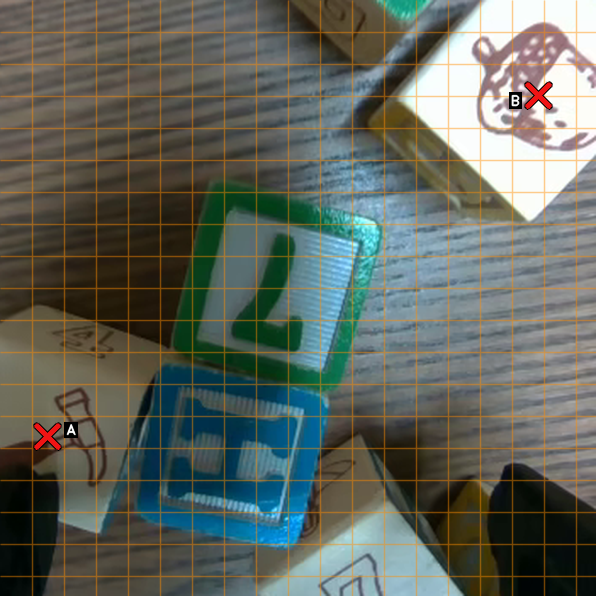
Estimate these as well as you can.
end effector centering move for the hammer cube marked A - left: 3.5 centimeters; up: 0.7 centimeters
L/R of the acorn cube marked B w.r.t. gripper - right
